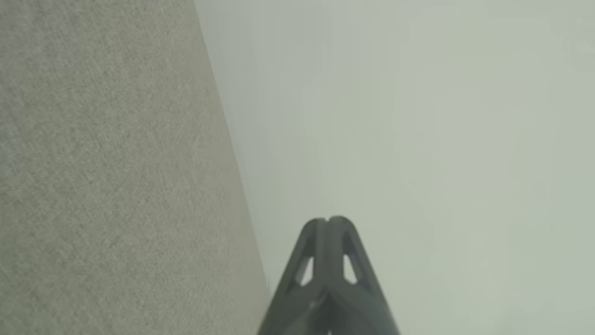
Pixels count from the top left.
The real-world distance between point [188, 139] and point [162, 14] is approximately 81 mm.
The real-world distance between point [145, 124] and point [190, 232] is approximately 83 mm.
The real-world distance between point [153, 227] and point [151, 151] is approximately 45 mm.
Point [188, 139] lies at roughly 301 mm from the camera.
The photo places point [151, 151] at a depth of 254 mm.
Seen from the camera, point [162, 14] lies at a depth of 279 mm.
